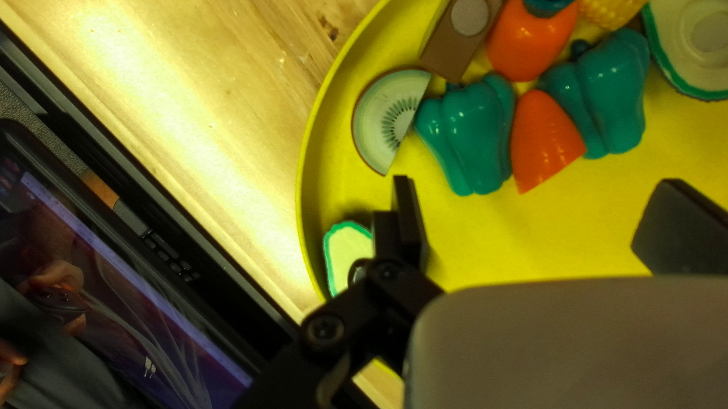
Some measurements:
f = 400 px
Query: how long is the thing, the kiwi slice
Result: 4.3 centimeters
Query: How much jaw opening does the kiwi slice require?
Result: 2.5 centimeters
